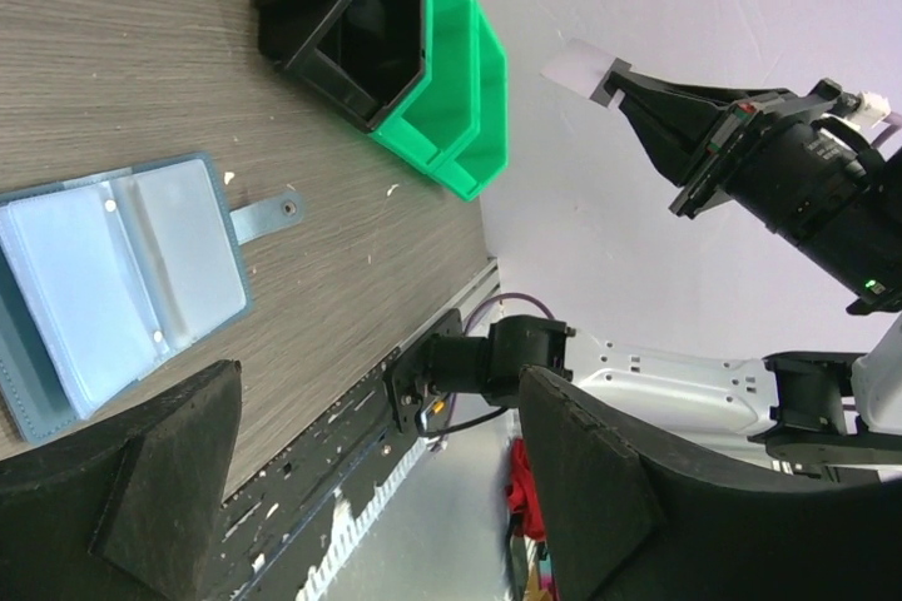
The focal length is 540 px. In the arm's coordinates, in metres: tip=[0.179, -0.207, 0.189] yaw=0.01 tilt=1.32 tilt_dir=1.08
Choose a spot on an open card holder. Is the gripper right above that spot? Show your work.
Open card holder: pixel (95, 277)
Where the gripper would land: (27, 373)
Offset right in the picture ~ 0.021 m
Offset up in the picture ~ 0.045 m
Picture right, in the arm's axes = (cos(yaw), sin(yaw)) = (cos(0.01), sin(0.01)) = (1.000, 0.010)
Picture up, in the arm's axes = (-sin(yaw), cos(yaw)) = (-0.010, 1.000)
Move = offset right * picture right + offset up * picture up = 0.021 * (1.000, 0.010) + 0.045 * (-0.010, 1.000) = (0.021, 0.045) m
Goal = tip + move = (0.179, -0.207) + (0.021, 0.045) = (0.200, -0.162) m
Distance to move = sqrt(0.021**2 + 0.045**2) = 0.050 m
Lined up (within 0.02 m)? 0.050 >= 0.02, so no
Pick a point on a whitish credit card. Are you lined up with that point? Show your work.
Whitish credit card: pixel (583, 69)
Where the gripper would land: (27, 373)
Offset right in the picture ~ 0.227 m
Offset up in the picture ~ 0.206 m
Picture right, in the arm's axes = (cos(yaw), sin(yaw)) = (cos(0.01), sin(0.01)) = (1.000, 0.010)
Picture up, in the arm's axes = (-sin(yaw), cos(yaw)) = (-0.010, 1.000)
Move = offset right * picture right + offset up * picture up = 0.227 * (1.000, 0.010) + 0.206 * (-0.010, 1.000) = (0.225, 0.208) m
Goal = tip + move = (0.179, -0.207) + (0.225, 0.208) = (0.404, 0.001) m
Distance to move = sqrt(0.225**2 + 0.208**2) = 0.306 m
Lined up (within 0.02 m)? 0.306 >= 0.02, so no
